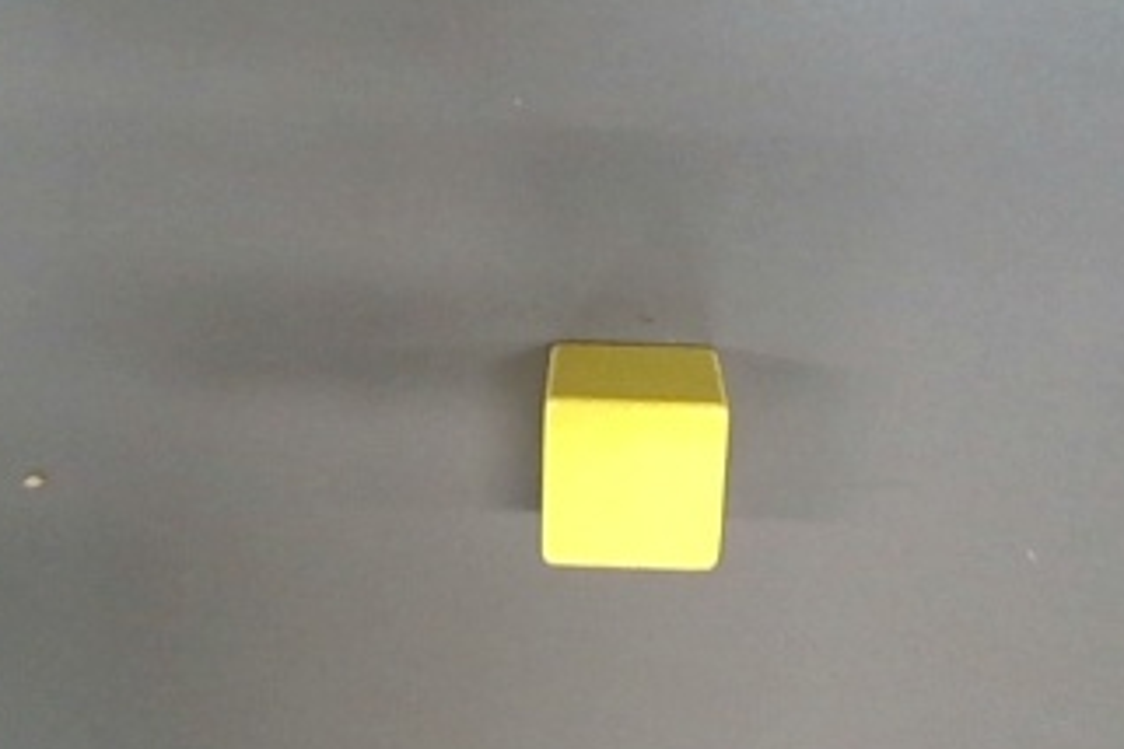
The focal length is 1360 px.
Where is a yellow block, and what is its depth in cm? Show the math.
Location: (639, 456)
Opposite edges: (631, 570), (638, 343)
Size in the image = sqrt((638 - 631)^2 + (570 - 343)^2) = 227 px
Physical size ≈ 6.5 cm
Distance from the camera = focal length * physical size / size in the image = 1360 * 6.5 / 227 = 38.9 cm
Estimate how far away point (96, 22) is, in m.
0.38
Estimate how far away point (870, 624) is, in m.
0.43
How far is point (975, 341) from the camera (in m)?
0.40
